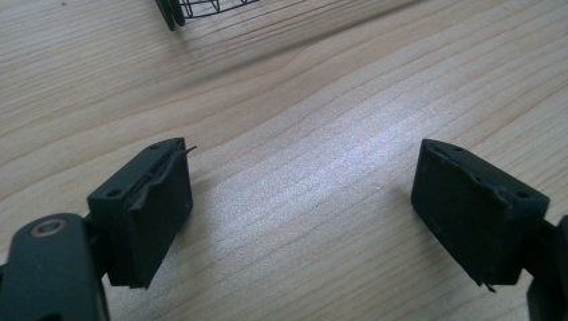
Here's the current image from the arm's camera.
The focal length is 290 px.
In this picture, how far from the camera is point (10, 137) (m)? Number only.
0.115
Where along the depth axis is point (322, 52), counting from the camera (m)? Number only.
0.135
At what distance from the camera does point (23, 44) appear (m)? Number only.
0.136
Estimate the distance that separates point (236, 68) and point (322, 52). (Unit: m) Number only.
0.040
